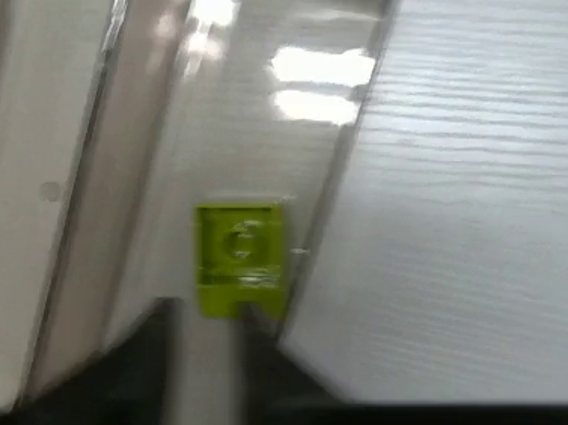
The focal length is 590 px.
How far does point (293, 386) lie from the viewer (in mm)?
89

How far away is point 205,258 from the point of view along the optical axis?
0.220 meters

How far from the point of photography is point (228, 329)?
245 mm

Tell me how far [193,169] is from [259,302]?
6.2cm

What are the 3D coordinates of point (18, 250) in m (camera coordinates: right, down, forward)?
(-0.119, 0.017, 0.255)

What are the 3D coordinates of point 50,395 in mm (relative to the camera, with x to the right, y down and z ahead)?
(-34, 27, 82)

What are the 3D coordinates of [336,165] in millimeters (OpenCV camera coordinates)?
(20, -18, 234)

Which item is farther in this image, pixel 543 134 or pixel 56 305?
pixel 56 305

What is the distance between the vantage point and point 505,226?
22.7 cm

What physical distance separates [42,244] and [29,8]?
0.334 ft

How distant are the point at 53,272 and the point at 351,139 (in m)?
0.140

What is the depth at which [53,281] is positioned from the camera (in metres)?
0.253

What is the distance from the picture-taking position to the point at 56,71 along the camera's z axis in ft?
0.812

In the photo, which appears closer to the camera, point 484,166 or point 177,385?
point 484,166

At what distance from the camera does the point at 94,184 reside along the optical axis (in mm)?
248

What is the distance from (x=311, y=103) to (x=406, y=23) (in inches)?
1.76

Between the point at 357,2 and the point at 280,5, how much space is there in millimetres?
29

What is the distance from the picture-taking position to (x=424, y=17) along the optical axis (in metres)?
0.226

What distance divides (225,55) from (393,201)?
8.7 centimetres

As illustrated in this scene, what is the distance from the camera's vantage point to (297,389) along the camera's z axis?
88mm
